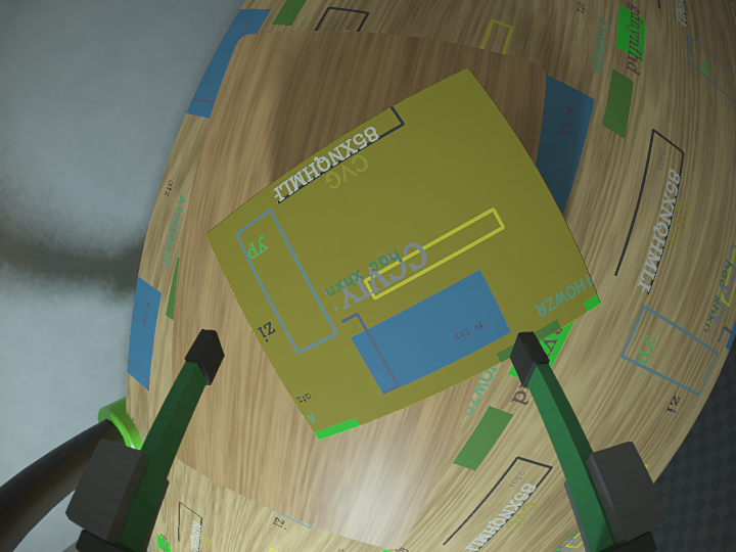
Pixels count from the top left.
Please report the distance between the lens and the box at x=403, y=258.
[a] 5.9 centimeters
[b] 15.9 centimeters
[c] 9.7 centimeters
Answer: [b]
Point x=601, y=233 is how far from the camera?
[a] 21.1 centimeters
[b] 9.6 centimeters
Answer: [a]
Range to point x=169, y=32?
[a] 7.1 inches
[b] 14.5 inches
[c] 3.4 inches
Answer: [b]
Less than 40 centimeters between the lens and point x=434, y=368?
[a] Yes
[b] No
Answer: [a]
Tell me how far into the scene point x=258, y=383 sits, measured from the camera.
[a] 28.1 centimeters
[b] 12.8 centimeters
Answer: [a]
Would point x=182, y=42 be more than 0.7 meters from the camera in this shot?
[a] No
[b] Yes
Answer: [a]
